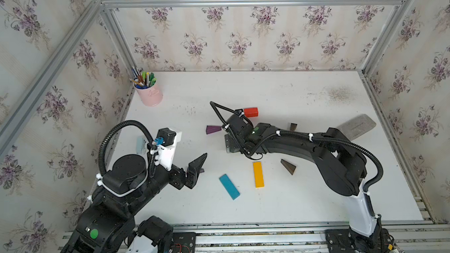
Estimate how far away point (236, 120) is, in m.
0.73
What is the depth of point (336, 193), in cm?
55.2
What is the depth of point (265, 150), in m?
0.67
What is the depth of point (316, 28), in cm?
109.9
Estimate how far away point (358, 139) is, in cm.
97.7
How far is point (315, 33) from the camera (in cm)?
112.0
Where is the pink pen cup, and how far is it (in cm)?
(153, 96), 102.8 cm
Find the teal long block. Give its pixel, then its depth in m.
(224, 178), 0.871 m
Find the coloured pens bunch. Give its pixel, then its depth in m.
(141, 80), 1.041 m
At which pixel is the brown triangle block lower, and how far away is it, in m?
(291, 168), 0.882 m
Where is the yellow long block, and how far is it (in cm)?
(258, 175), 88.8 cm
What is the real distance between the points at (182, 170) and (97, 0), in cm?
77.3
